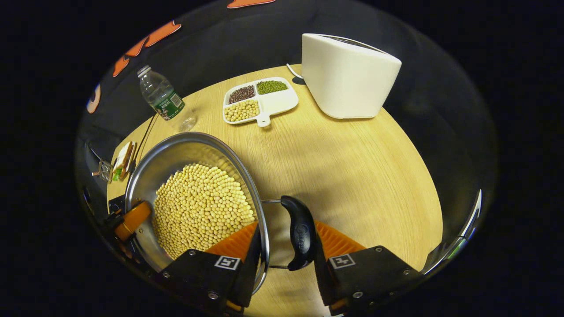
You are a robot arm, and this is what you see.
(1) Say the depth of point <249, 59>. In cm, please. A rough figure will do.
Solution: Its depth is about 36 cm.
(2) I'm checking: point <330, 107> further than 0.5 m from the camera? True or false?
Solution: false
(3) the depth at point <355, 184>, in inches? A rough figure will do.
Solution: Close to 7 in.
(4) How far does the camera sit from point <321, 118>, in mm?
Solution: 247 mm, roughly.
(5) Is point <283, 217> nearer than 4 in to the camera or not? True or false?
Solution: false
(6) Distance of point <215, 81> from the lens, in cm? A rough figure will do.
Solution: 40 cm.
